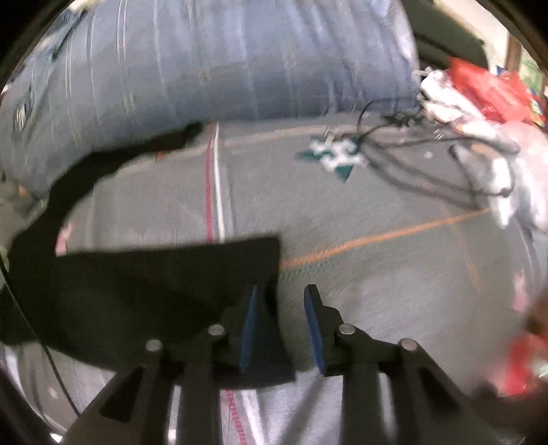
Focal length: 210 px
**Question:** I'd like the distance from the camera to the pants seen at (x=154, y=284). Answer in mm. A rough figure will do.
**Answer:** 145

**Question:** How far would I have to move to get from the spot at pixel (x=226, y=370) to the pants seen at (x=154, y=284) in a straight line (mm)? A rough figure will do.
**Answer:** 117

**Question:** camera to the spot at pixel (x=263, y=333) distance pls
Answer in mm. A rough figure will do.
**Answer:** 126

**Question:** How much farther away does the spot at pixel (x=283, y=213) sit than the spot at pixel (x=370, y=339) (mm)? A rough figure will do.
**Answer:** 114

**Question:** For this photo, is the spot at pixel (x=421, y=80) or the spot at pixel (x=119, y=174) closer to the camera?
**Answer:** spot at pixel (x=119, y=174)

**Question:** Looking at this photo, what's the depth of the spot at pixel (x=226, y=370) (mm)? A rough figure will do.
**Answer:** 62

